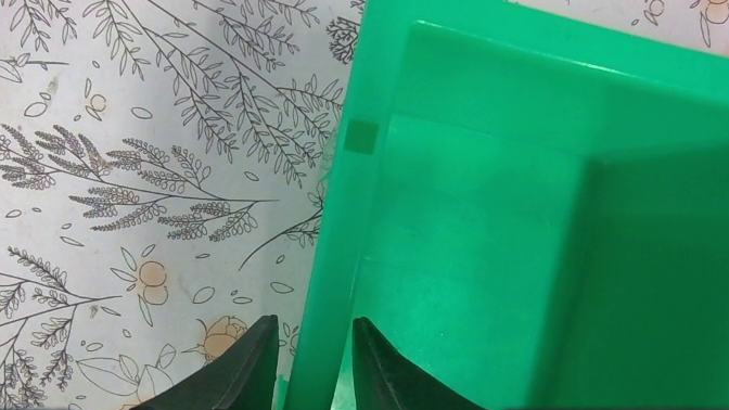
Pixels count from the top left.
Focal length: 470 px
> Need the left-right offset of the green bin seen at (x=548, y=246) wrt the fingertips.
right: 3.7 inches
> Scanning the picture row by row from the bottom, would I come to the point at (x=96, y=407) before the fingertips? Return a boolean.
true
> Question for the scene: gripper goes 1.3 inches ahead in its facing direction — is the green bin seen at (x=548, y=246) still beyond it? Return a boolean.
true
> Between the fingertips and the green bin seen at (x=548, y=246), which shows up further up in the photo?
the green bin seen at (x=548, y=246)
